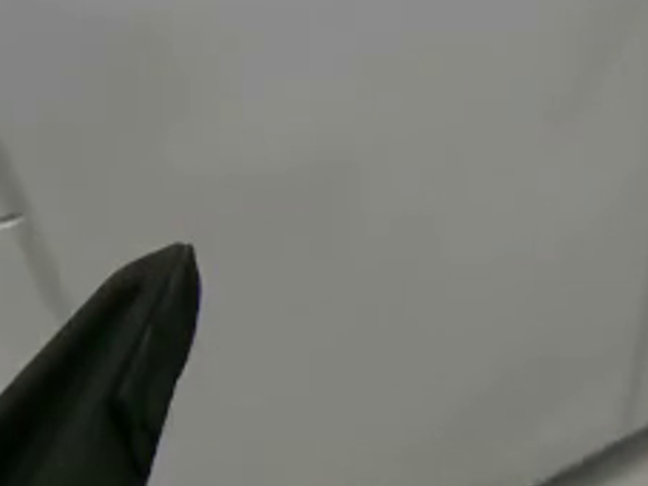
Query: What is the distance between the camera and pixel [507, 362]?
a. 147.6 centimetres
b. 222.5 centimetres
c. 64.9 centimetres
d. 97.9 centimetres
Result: c
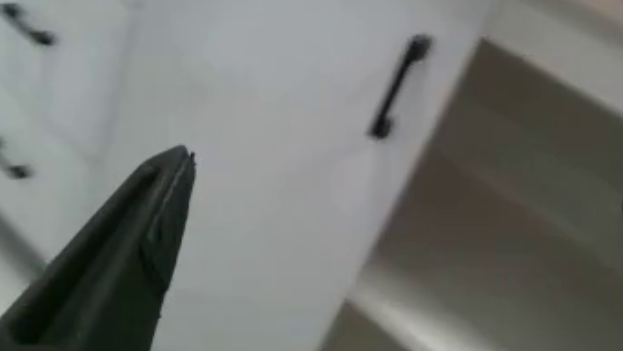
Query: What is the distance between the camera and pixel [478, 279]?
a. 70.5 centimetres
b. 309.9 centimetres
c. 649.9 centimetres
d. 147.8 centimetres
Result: a
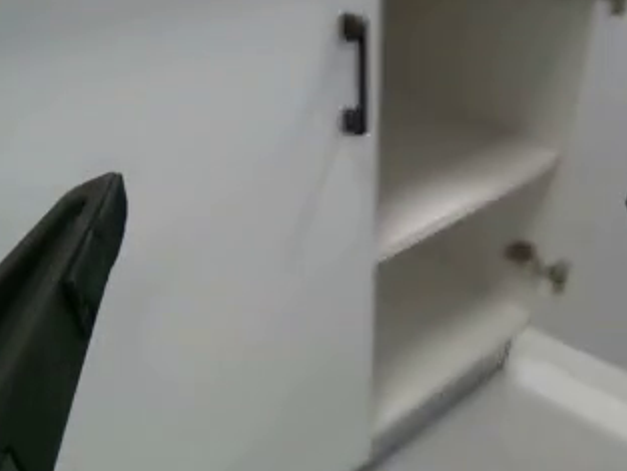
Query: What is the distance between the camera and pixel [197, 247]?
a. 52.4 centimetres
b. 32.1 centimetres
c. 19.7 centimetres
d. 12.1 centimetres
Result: a
